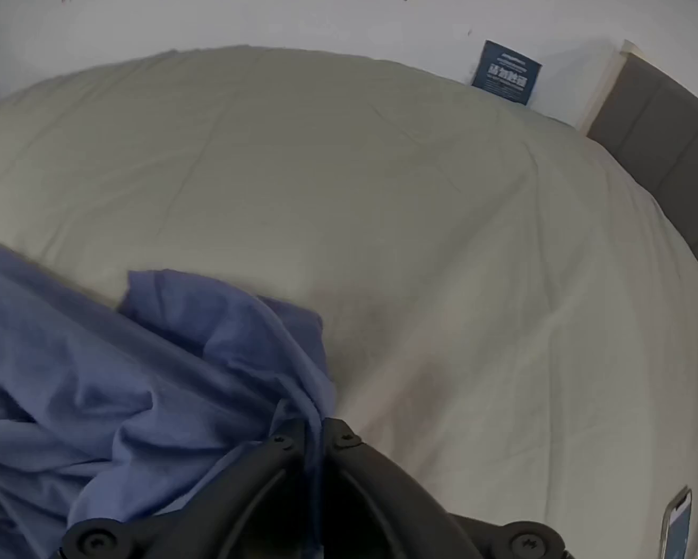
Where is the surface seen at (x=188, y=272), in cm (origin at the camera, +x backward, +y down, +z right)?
(-16.4, -0.5, -9.6)

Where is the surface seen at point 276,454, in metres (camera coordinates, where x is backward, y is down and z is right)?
(-0.078, 0.052, -0.021)

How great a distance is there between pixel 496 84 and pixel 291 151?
0.734 m

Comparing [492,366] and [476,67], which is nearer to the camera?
[492,366]

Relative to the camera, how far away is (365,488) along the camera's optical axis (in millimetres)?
64

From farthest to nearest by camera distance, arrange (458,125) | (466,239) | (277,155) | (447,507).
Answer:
(458,125), (277,155), (466,239), (447,507)

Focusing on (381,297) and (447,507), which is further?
(381,297)

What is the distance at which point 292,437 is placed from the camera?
0.090 m

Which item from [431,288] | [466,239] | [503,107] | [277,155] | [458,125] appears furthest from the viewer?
[503,107]

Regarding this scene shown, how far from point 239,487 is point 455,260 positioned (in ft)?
0.661

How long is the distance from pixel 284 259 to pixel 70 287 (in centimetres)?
15.9

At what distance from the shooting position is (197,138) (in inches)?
10.50

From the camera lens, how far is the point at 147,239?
0.185 metres

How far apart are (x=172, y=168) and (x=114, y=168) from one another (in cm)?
7.2

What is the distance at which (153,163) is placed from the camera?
235 mm

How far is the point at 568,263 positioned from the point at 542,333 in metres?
0.099

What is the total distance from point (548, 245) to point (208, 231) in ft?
0.968

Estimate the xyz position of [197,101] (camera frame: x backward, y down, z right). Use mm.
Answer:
(-325, -243, -195)

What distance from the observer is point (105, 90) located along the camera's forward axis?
360 mm

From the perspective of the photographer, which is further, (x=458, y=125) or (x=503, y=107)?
(x=503, y=107)

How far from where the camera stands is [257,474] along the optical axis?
0.218 ft

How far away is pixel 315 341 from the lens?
0.518ft

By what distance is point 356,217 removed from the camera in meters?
0.226
